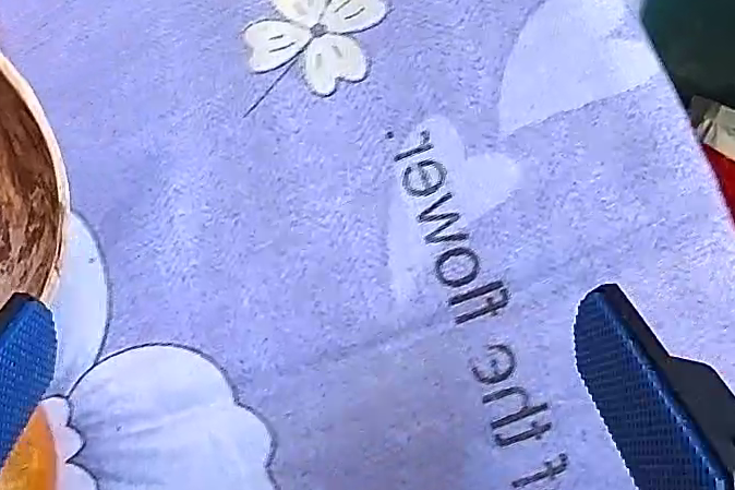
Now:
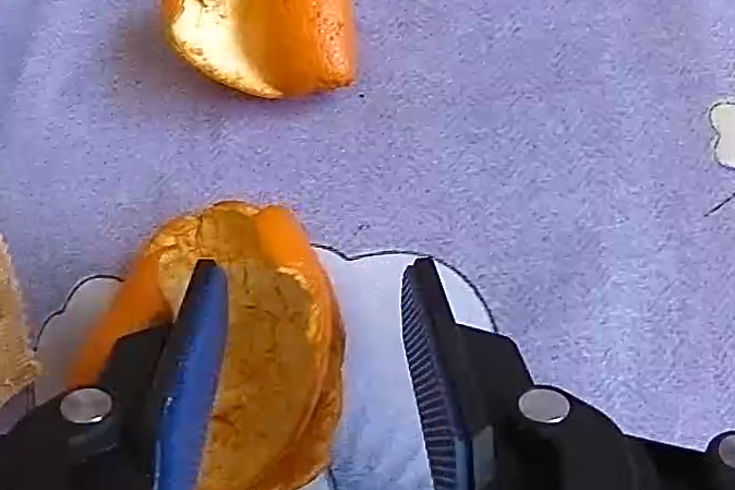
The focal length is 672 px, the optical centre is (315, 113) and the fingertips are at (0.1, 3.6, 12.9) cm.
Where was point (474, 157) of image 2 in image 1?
[76, 127]
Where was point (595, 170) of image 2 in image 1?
[156, 109]
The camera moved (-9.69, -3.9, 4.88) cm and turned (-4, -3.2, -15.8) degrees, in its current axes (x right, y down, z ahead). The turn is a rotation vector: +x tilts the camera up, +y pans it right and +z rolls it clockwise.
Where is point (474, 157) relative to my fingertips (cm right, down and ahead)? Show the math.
In image 1: (76, 127)
Lens distortion: small
Without the rotation = (76, 127) rotated by (4, 3.2, 15.8) degrees = (128, 21)
Shift in x = 128 − 474 = -346 px
Pixels from centre = 128 − 315 = -187 px
Depth = (focal length × move right − pixels from centre × move ahead) ÷ shift = (672 × (-9.69) − (-187) × 4.88) ÷ (-346) = (-6511.68 − (-912.56)) ÷ (-346) = -5599.12 ÷ (-346) = 16.2 cm
Right of the camera = (x − centre x) × depth ÷ focal length = (474 − 315) × 16.2 ÷ 672 = 3.8 cm
Down from the camera = (y − centre y) × depth ÷ focal length = (157 − 113) × 16.2 ÷ 672 = 1.1 cm
Offset = (right, down, depth) − fingertips = (3.8, 1.1, 16.2) − (0.1, 3.6, 12.9) = (3.7, -2.5, 3.3) cm
Is that point where the fingertips would close? no
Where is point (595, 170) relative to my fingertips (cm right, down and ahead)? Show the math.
In image 1: (156, 109)
Lens distortion: large, but it mostly cancels out here
Without the rotation = (156, 109) rotated by (4, 3.2, 15.8) degrees = (207, 25)
Shift in x = 207 − 595 = -388 px
Pixels from centre = 207 − 315 = -108 px
Depth = (focal length × move right − pixels from centre × move ahead) ÷ shift = (672 × (-9.69) − (-108) × 4.88) ÷ (-388) = (-6511.68 − (-527.04)) ÷ (-388) = -5984.64 ÷ (-388) = 15.4 cm
Right of the camera ≈ 6.9 cm
Down from the camera ≈ 1.4 cm
Offset = (right, down, depth) − fingertips = (6.9, 1.4, 15.4) − (0.1, 3.6, 12.9) = (6.8, -2.2, 2.5) cm
Is that point where the fingertips would close? no
